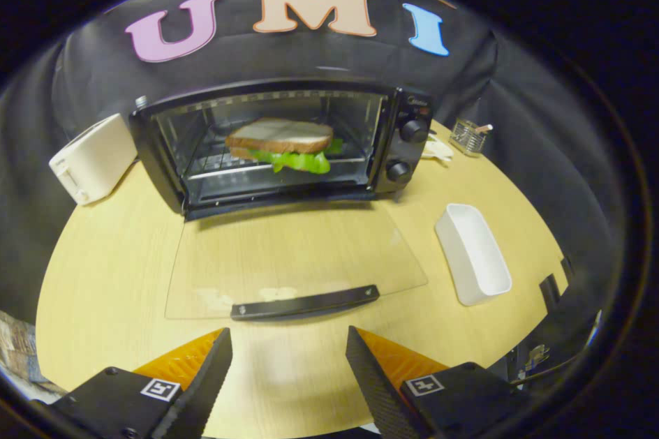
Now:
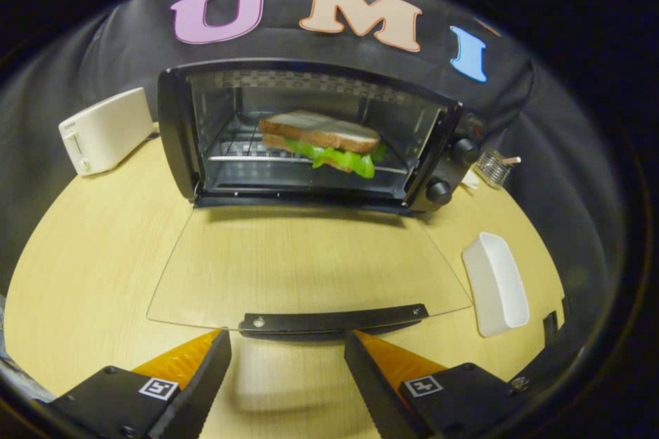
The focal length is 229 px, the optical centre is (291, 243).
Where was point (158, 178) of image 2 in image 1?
[151, 196]
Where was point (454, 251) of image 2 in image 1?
[427, 225]
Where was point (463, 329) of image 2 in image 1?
[442, 300]
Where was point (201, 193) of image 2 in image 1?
[188, 208]
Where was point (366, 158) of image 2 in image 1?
[319, 156]
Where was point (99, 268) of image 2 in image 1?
[115, 283]
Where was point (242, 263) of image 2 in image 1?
[232, 261]
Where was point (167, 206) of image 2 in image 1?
[162, 221]
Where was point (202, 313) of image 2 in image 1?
[204, 306]
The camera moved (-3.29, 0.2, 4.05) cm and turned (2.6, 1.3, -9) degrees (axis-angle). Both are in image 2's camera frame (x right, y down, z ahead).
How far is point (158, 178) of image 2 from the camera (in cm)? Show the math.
In image 1: (151, 196)
Lens distortion: too large to triangulate
Estimated depth ~ 31.8 cm
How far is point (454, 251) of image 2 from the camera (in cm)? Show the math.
In image 1: (427, 225)
Lens distortion: too large to triangulate
Estimated depth ~ 26.8 cm
